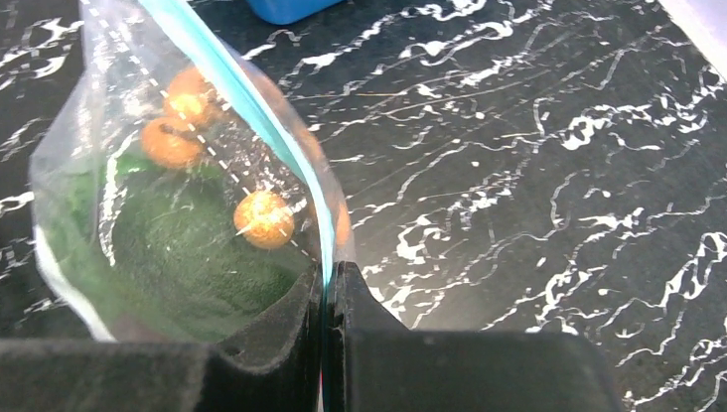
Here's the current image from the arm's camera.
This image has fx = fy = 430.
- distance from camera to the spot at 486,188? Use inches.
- 15 in
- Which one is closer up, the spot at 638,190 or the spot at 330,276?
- The spot at 330,276
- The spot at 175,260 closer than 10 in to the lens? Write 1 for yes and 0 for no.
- 1
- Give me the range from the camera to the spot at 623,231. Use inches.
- 15 in
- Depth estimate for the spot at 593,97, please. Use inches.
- 17 in
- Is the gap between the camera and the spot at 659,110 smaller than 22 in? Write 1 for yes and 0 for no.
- 1
